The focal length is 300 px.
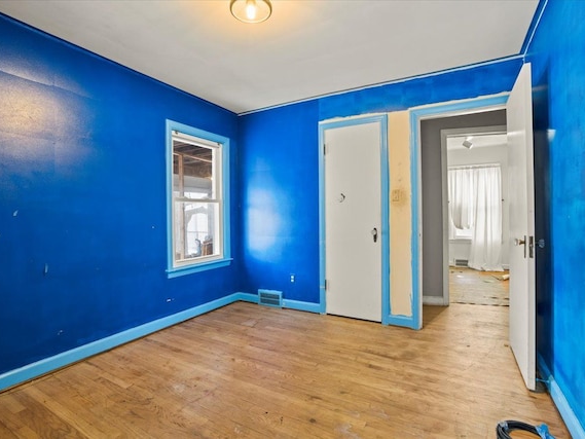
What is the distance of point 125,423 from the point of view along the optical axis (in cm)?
173

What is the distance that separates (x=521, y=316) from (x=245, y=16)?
9.15 feet

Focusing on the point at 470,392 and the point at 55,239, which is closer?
the point at 470,392

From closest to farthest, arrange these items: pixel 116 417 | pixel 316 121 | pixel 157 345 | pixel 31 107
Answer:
pixel 116 417, pixel 31 107, pixel 157 345, pixel 316 121

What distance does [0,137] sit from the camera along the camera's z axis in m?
2.07

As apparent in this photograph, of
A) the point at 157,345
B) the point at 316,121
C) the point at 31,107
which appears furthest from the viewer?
the point at 316,121

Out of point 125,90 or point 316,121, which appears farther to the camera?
point 316,121

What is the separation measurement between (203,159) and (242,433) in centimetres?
320

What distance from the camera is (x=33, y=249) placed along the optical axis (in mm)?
2237

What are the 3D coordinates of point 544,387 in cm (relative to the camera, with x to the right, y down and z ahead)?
(167, 111, 202)

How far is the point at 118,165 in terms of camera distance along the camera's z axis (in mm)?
2798

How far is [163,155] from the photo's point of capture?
3.21 metres

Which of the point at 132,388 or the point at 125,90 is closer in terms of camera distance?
the point at 132,388

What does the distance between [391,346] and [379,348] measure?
11 centimetres

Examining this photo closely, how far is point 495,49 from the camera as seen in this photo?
8.57 ft

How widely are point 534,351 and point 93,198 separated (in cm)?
348

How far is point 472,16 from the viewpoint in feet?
7.12

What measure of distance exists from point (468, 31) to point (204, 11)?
6.48 ft

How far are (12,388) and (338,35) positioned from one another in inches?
137

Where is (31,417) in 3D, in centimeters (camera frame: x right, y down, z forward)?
(-154, 117, 178)

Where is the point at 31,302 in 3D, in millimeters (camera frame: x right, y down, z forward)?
(-1924, 613, 2226)

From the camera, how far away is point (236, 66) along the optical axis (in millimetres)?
2854

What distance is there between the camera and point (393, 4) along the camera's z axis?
201 centimetres
